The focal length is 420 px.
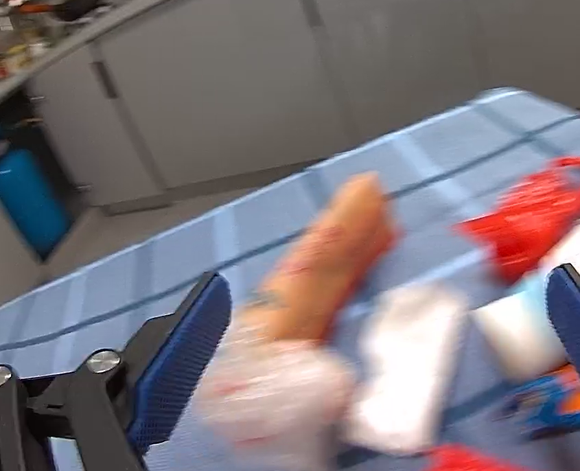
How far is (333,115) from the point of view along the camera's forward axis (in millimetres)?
1255

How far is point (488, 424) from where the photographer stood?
199 millimetres

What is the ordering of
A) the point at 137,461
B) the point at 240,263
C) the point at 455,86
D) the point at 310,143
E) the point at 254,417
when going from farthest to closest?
the point at 310,143 > the point at 455,86 > the point at 240,263 > the point at 254,417 > the point at 137,461

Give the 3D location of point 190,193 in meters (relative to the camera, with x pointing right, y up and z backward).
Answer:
(-0.394, 0.153, -1.636)

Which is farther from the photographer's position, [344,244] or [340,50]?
[340,50]

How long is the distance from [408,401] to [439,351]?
3.8 cm

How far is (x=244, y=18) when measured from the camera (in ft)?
3.648

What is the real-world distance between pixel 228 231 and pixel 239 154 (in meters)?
1.050

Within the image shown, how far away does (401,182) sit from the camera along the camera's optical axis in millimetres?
390

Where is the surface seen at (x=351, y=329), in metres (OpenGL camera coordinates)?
(0.041, -0.066, -0.290)

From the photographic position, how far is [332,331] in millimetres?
294

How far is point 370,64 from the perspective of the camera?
3.646 feet

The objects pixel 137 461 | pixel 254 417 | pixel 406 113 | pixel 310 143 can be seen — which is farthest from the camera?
pixel 310 143

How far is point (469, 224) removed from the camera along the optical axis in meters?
0.236

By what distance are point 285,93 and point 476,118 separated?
901 millimetres

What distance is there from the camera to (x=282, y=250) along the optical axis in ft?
1.247

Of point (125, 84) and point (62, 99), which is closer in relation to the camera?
point (125, 84)

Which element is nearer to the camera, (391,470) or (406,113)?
(391,470)

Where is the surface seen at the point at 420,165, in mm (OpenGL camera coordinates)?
(128, 67, -398)

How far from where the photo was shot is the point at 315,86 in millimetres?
1202

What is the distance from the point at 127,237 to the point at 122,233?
0.191ft

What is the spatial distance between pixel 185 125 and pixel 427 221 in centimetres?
124.2

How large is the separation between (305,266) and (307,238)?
0.90 inches
